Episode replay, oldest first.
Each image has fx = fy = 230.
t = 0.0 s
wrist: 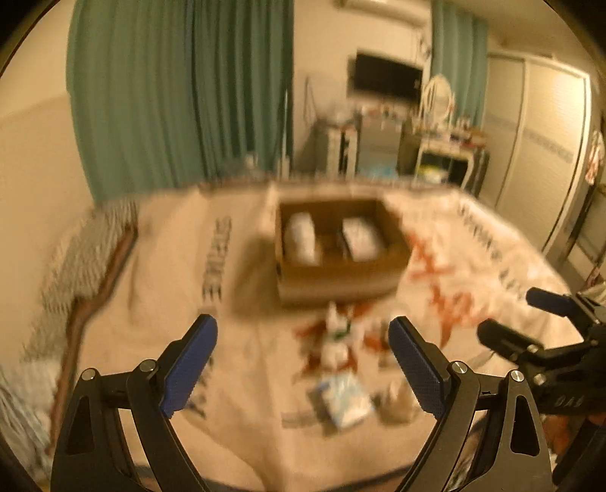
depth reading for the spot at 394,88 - 1.68 m
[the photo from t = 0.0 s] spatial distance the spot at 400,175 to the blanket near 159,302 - 2.33 m
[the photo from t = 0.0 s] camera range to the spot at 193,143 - 1.76 m
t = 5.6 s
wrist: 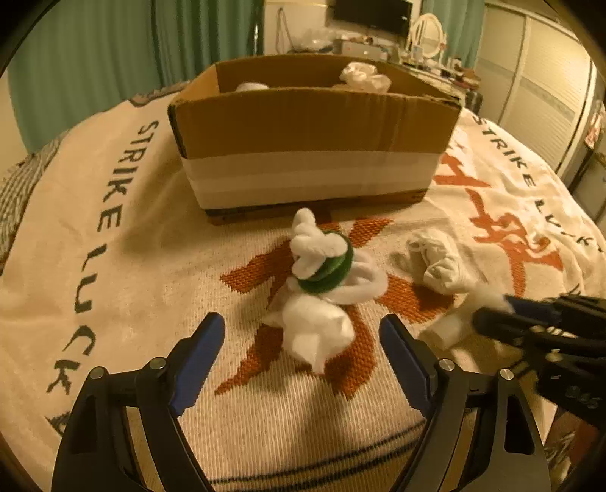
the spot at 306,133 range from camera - 0.13 m
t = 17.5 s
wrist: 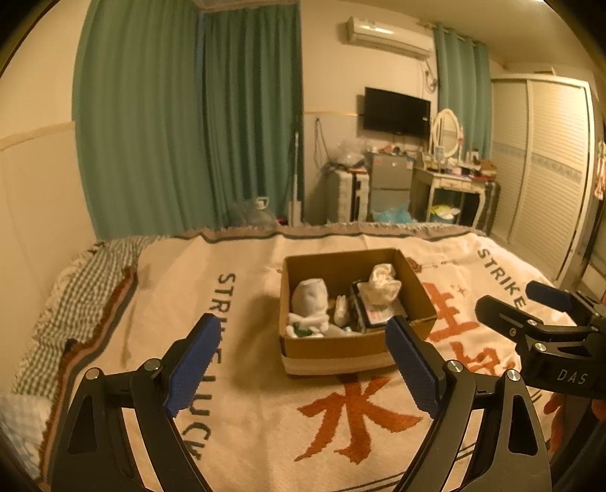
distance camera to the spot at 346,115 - 1.85 m
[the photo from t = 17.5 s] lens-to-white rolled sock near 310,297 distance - 0.38 m
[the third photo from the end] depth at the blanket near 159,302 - 0.35 m
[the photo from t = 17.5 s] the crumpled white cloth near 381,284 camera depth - 0.36 m
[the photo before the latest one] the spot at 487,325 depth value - 0.10 m
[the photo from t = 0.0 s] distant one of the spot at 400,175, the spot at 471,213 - the spot at 400,175
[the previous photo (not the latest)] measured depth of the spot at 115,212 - 0.20 m
